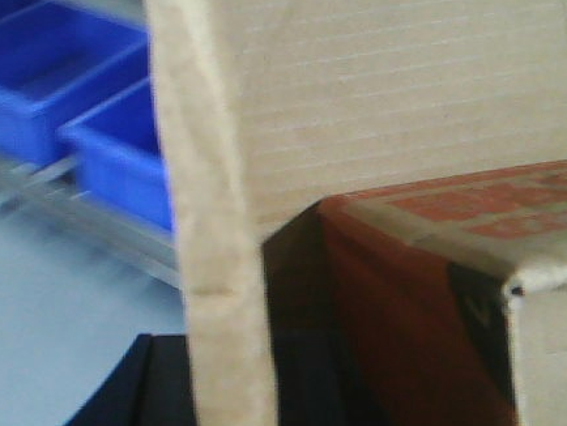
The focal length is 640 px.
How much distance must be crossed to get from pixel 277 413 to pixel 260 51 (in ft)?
0.64

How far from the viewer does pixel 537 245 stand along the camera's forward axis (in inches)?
4.51

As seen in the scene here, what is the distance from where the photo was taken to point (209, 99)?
6.6 centimetres

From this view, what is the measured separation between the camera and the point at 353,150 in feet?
0.86

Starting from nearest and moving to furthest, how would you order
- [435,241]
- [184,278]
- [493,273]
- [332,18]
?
[184,278]
[493,273]
[435,241]
[332,18]

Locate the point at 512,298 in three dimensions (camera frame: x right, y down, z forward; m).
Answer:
(0.035, 0.013, 0.104)

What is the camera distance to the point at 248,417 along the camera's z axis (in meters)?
0.07

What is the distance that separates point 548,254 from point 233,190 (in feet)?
0.21

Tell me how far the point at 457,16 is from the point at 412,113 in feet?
0.13

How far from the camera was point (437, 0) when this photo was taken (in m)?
0.26

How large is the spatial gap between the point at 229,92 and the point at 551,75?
0.780ft

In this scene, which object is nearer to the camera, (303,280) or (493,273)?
(493,273)

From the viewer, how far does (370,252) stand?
0.583 ft

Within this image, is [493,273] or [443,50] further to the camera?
[443,50]

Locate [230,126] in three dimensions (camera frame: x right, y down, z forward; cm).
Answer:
(-0.6, -0.9, 6.8)

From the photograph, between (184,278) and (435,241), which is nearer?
(184,278)

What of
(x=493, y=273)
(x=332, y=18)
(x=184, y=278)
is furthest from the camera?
(x=332, y=18)

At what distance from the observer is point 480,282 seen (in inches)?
4.43

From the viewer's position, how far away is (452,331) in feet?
0.42

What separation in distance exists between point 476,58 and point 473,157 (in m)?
0.04

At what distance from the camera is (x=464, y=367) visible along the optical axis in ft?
0.42

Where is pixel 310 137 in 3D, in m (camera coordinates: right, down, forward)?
(0.011, -0.030, 0.259)

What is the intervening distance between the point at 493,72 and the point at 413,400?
0.507 feet
